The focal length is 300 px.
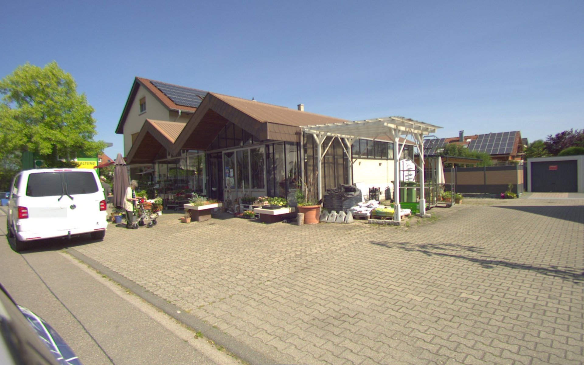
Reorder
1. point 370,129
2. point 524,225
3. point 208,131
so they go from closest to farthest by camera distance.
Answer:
point 524,225 → point 370,129 → point 208,131

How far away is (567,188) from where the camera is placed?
836 inches

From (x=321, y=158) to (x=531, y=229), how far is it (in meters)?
5.88

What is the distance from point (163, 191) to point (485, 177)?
21.0 metres

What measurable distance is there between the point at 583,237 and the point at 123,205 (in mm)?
12191

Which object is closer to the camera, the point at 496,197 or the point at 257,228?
the point at 257,228

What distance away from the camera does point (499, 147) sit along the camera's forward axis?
1819 inches

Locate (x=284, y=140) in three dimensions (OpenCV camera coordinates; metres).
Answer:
(-0.10, -1.26, 9.50)

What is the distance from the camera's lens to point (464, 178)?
21907 mm

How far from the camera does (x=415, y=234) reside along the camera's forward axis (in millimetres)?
7260

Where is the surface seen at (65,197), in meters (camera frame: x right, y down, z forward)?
(-5.33, 0.37, 7.30)

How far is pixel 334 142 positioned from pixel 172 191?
1037 cm

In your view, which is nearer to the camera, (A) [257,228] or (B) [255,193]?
(A) [257,228]

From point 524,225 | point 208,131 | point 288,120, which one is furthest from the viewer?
point 208,131

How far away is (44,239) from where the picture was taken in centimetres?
722

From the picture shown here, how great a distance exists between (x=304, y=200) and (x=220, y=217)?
12.5ft

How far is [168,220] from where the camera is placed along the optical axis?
11.6 metres

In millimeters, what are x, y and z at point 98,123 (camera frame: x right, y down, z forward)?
(-18358, -5441, 29462)

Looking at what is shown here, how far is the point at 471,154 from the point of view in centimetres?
4152

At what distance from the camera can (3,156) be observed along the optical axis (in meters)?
25.1

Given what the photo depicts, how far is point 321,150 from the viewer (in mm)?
10300

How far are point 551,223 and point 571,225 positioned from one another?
441 millimetres

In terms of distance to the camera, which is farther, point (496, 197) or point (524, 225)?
point (496, 197)
